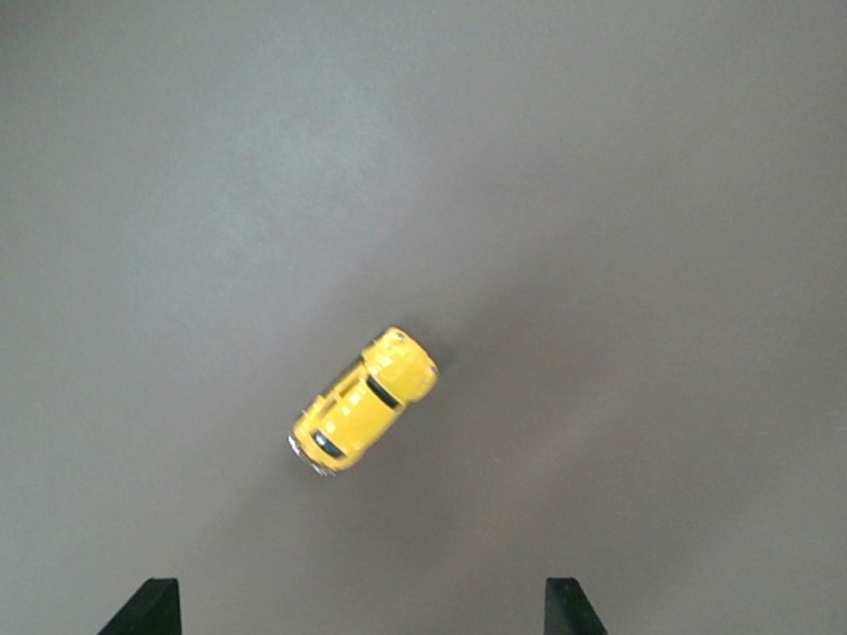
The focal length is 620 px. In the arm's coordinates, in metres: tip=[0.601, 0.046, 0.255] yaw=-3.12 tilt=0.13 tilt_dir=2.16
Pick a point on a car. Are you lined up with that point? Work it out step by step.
Car: at (363, 401)
Spot straight below the gripper: (360, 383)
Gap right in the picture ≈ 0.002 m
Gap up in the picture ≈ -0.011 m
Picture right, in the arm's axes = (cos(yaw), sin(yaw)) = (cos(-3.12), sin(-3.12)) = (-1.000, -0.022)
Picture up, in the arm's axes = (-sin(yaw), cos(yaw)) = (0.022, -1.000)
Move = gap right × picture right + gap up × picture up = 0.002 × (-1.000, -0.022) + (-0.011) × (0.022, -1.000) = (-0.002, 0.011) m
Goal = tip + move = (0.601, 0.046) + (-0.002, 0.011) = (0.599, 0.057) m
Length of the move = √((-0.002)² + 0.011²) = 0.011 m
Lined up (within 0.02 m)? 0.011 < 0.02, so yes
